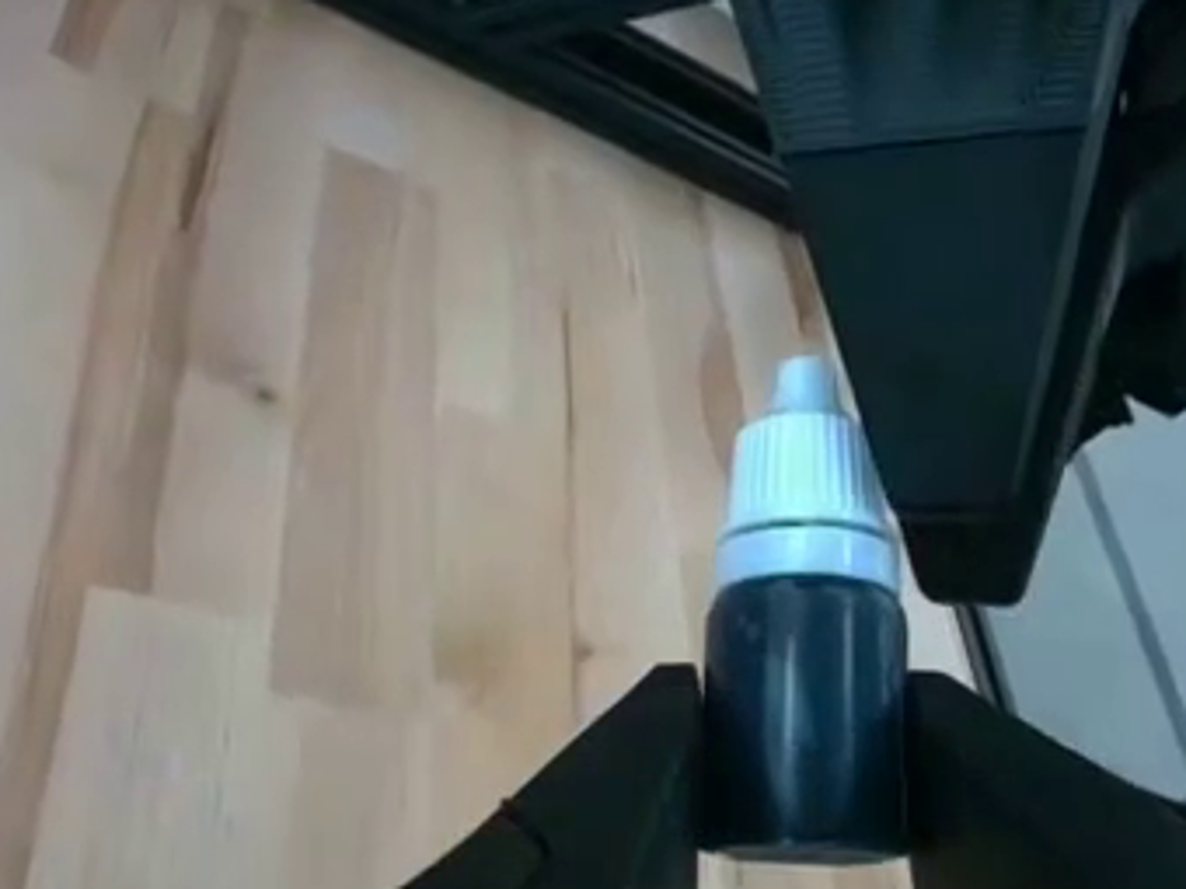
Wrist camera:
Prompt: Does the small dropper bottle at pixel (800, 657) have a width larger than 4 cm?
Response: No.

